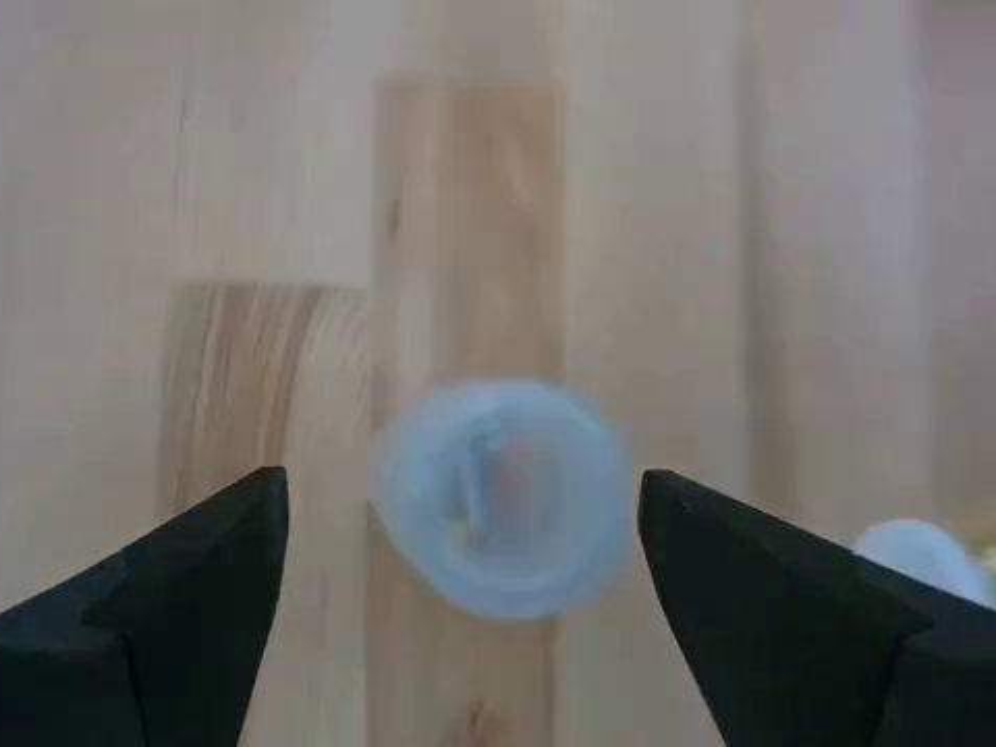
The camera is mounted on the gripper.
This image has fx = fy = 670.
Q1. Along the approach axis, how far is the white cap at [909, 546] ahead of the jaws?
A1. 3 cm or so.

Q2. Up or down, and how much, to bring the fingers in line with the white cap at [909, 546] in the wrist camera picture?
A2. The white cap at [909, 546] is 3 cm down.

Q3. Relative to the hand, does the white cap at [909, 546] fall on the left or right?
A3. Confirmed: right.

